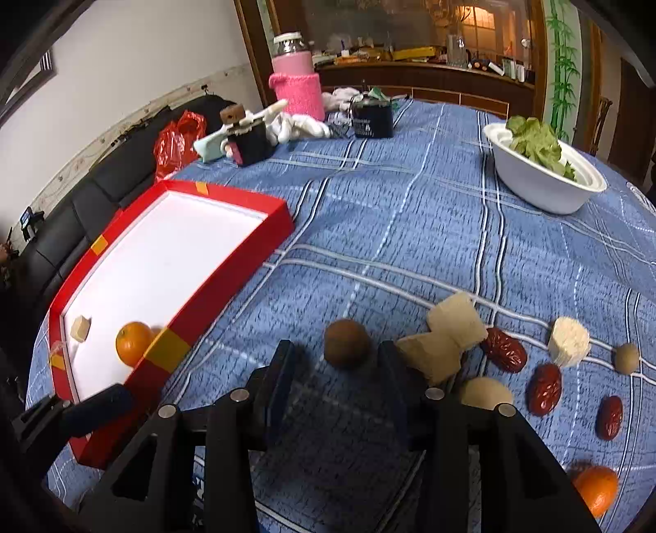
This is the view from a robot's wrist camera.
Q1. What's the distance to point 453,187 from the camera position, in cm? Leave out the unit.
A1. 20.6

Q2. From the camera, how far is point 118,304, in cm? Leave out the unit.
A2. 17.8

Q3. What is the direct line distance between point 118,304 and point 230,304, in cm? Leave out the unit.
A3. 14.0

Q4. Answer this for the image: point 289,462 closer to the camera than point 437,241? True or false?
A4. true

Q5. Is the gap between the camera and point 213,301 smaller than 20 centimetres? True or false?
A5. true

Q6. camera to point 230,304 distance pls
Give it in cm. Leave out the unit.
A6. 16.3

